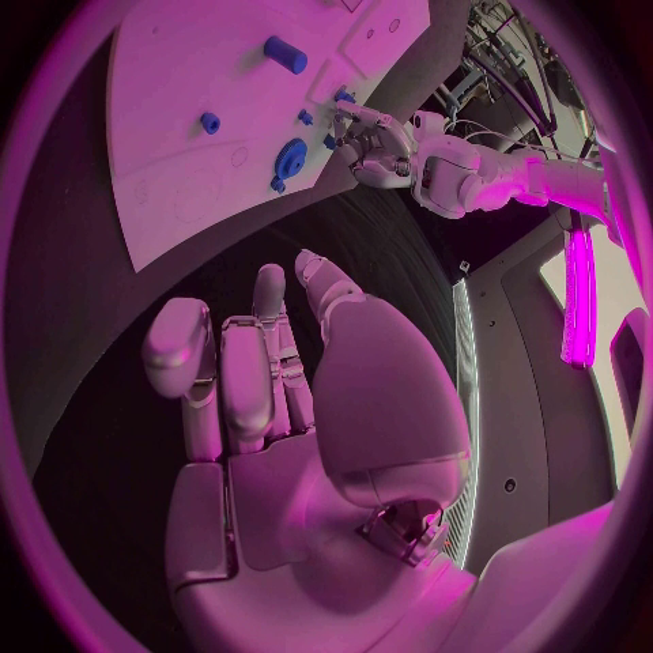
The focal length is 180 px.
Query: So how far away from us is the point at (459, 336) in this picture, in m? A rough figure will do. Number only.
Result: 1.7
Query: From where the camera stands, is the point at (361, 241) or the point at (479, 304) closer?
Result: point at (361, 241)
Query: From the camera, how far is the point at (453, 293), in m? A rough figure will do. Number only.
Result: 2.2
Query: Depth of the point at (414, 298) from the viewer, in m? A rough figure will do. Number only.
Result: 1.4
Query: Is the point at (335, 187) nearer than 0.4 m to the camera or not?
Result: No
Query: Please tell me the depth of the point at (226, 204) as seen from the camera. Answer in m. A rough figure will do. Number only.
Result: 0.2
